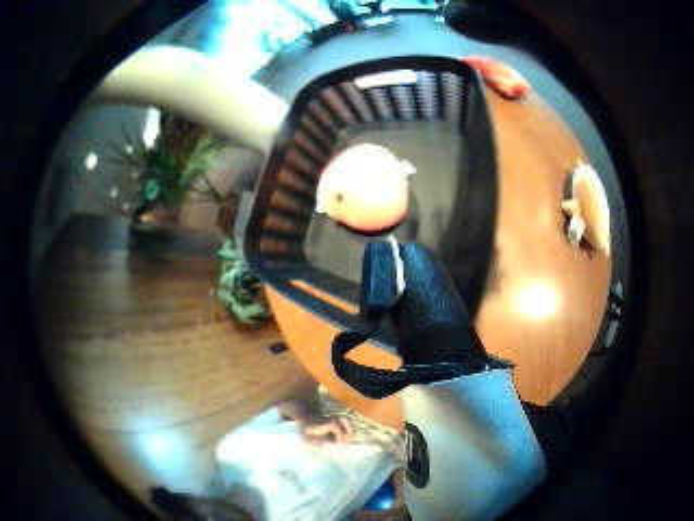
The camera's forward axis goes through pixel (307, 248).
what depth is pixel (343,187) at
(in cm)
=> ~21.9 cm.
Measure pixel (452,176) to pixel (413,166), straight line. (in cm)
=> ~6.3 cm.
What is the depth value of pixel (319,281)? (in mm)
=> ~237 mm.
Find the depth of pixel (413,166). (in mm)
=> ~218 mm.
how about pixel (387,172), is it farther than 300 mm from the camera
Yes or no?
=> No.
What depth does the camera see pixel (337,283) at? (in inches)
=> ~9.6 in.
